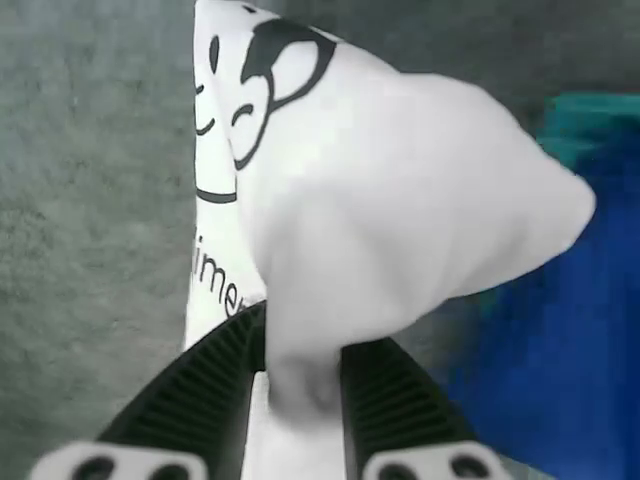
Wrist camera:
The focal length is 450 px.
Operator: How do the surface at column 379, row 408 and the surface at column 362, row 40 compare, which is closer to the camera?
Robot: The surface at column 379, row 408.
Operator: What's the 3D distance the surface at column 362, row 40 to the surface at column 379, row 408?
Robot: About 18.2 cm.
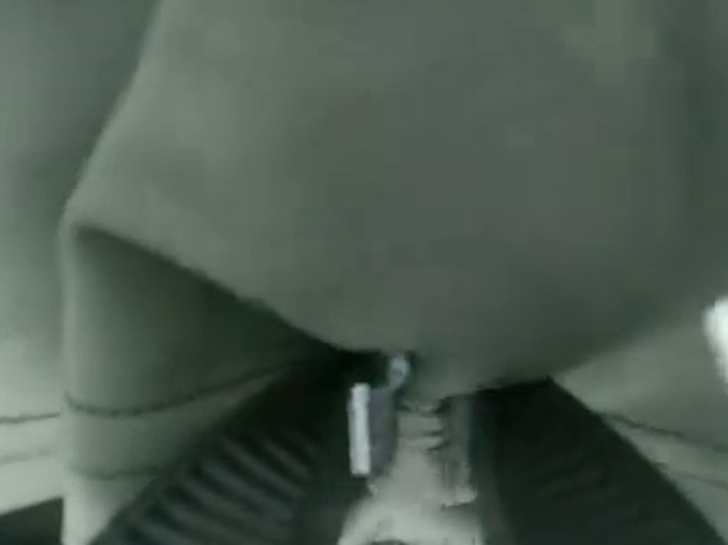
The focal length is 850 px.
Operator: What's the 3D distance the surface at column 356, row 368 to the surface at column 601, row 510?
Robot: About 4.1 cm.
